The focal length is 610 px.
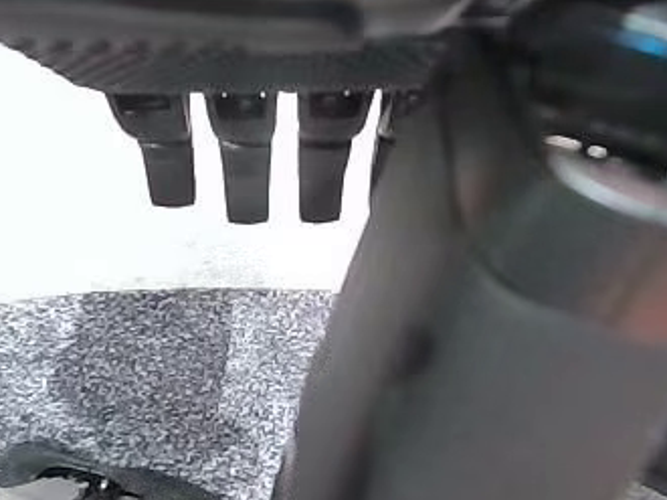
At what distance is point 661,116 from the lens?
0.179 ft

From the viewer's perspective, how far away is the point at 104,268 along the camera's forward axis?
51.1 centimetres

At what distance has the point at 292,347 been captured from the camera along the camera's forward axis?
54.4cm

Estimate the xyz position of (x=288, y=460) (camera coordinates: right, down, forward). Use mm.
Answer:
(-6, 28, 80)

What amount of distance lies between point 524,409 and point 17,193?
536mm

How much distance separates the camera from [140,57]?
0.07 metres

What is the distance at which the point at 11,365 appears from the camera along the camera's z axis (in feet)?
1.56

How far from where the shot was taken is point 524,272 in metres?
0.05

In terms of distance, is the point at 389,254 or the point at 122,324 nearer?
the point at 389,254

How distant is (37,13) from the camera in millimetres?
53

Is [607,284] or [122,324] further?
[122,324]

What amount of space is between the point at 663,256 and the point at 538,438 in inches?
0.79

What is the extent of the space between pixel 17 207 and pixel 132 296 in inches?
4.85

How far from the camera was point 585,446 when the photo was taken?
0.191 feet

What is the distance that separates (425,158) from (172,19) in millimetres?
27

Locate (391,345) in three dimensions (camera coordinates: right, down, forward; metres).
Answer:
(0.005, 0.009, 0.058)

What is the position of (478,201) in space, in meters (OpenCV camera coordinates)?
(0.012, -0.004, 0.051)

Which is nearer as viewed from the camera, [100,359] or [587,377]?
[587,377]

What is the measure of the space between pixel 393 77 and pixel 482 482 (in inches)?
1.93

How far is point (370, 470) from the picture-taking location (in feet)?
0.21

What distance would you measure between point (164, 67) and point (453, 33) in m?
0.04
